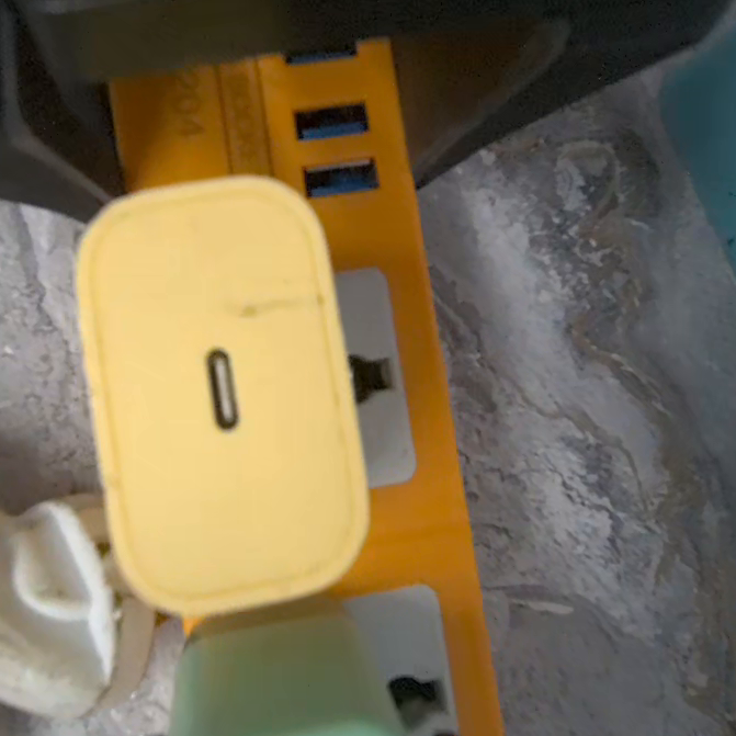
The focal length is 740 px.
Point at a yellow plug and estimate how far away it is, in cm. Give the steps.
Position in the image: (236, 496)
Opposite edges: (92, 415), (349, 375)
Apparent size = sqrt((349 - 92)^2 + (415 - 375)^2) = 260 px
Physical size ≈ 2.7 cm
Depth = focal length * physical size / apparent size = 740 * 2.7 / 260 = 7.7 cm
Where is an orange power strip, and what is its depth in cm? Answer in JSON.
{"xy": [200, 121], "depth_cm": 12.1}
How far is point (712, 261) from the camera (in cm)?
17.3
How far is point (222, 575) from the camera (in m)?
0.077
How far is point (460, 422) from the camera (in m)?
0.158
